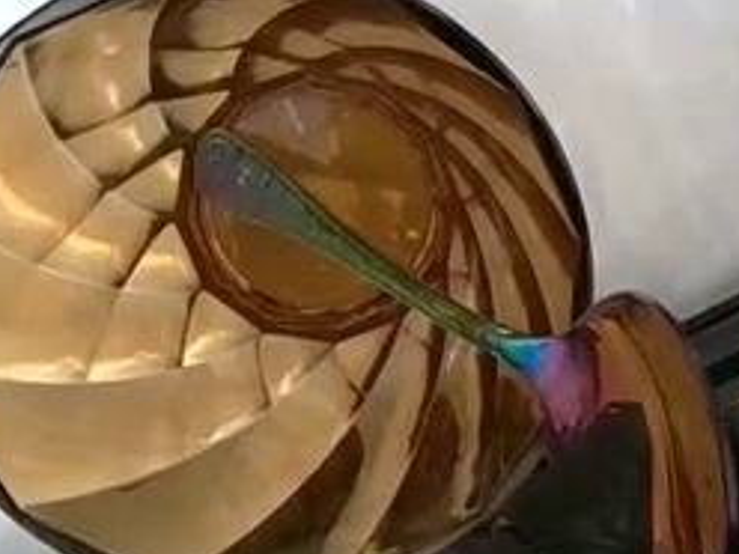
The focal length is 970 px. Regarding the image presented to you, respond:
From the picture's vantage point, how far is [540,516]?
0.07 meters

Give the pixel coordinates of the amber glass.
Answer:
[245,272]

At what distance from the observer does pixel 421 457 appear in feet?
0.48

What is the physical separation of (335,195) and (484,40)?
102 mm

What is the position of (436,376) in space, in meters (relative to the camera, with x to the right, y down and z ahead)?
(0.011, 0.015, 0.151)

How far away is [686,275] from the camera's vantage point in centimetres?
26.3

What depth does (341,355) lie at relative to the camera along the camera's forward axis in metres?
0.16

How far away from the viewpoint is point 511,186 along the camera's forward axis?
149 mm

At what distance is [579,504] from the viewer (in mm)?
76

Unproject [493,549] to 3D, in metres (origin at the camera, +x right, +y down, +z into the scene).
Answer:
(0.009, 0.020, 0.070)

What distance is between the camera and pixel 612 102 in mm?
252

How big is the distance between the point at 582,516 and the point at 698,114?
20.5 centimetres

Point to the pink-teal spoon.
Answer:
(379, 269)

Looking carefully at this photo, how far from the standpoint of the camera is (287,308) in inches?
6.32
